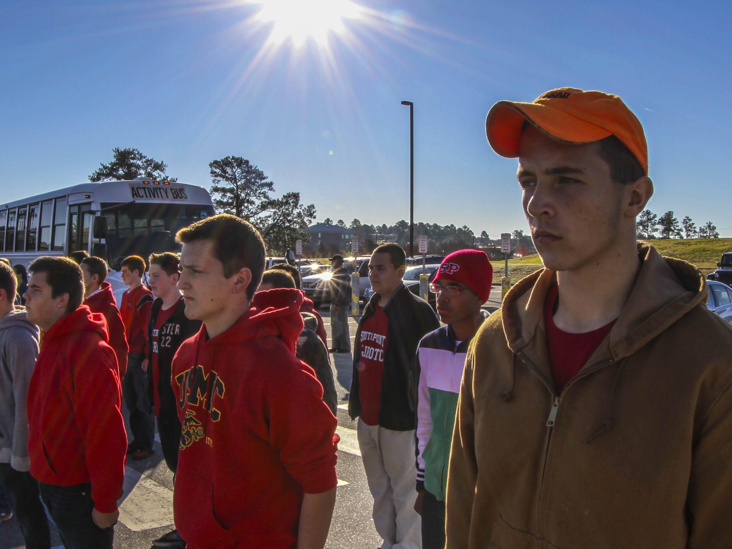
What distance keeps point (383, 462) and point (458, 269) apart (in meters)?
1.77

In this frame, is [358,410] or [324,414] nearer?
[324,414]

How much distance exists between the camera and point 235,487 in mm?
1961

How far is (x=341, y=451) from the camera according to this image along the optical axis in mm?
6382

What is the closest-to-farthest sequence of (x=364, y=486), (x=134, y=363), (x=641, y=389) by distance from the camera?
(x=641, y=389)
(x=364, y=486)
(x=134, y=363)

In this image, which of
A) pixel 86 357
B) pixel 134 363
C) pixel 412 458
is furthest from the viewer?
pixel 134 363

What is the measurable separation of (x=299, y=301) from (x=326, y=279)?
18.0 meters

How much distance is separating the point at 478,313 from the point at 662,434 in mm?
1947

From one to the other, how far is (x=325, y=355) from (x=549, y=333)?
116 inches

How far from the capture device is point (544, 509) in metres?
1.35

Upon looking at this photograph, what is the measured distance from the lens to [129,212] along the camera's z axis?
12212mm

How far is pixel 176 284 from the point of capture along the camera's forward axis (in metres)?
2.57

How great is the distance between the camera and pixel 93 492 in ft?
9.02

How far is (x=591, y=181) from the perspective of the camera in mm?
1410

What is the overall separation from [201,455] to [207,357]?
35 cm

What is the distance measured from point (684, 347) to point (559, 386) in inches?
11.6

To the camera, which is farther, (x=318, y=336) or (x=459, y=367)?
(x=318, y=336)

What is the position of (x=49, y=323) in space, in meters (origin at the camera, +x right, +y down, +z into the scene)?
(-1.73, 0.27, 3.17)

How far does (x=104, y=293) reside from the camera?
564 cm

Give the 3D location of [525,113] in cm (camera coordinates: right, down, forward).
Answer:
(37, -37, 140)

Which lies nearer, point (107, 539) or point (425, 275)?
point (107, 539)

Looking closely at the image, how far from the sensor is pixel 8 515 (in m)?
4.73

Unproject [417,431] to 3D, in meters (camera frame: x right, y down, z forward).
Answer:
(0.27, 0.83, 3.06)
